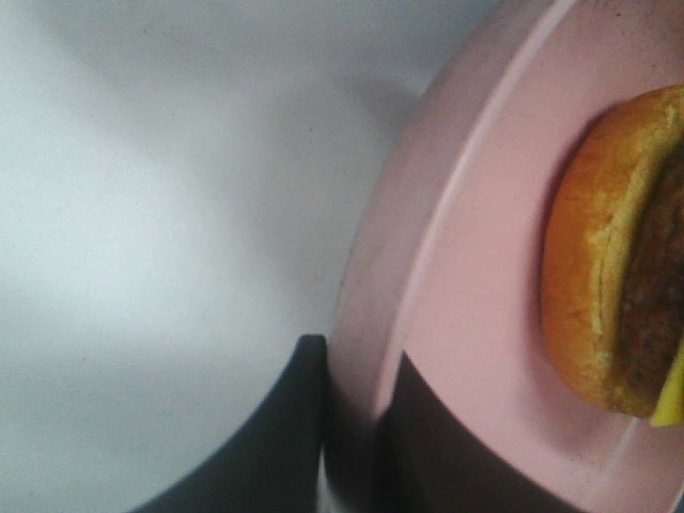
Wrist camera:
The direct distance between the burger at (599, 278) and the plate at (470, 268) works out to 30 mm.
The vector from the point at (217, 223) to the point at (341, 33) has a length of 97 mm.
The distance of the point at (578, 291) from the point at (528, 302) is about 16 mm.
The plate at (470, 268) has a depth from the camera of 128 mm.
Of the burger at (599, 278) and the point at (217, 223), the one with the larger depth is the point at (217, 223).
The picture puts the point at (308, 233) at a depth of 235 mm.
From the camera, the point at (528, 302) is more distant than the point at (670, 392) by 23 mm.
Of the point at (578, 291) and the point at (341, 33), the camera is farther from the point at (341, 33).
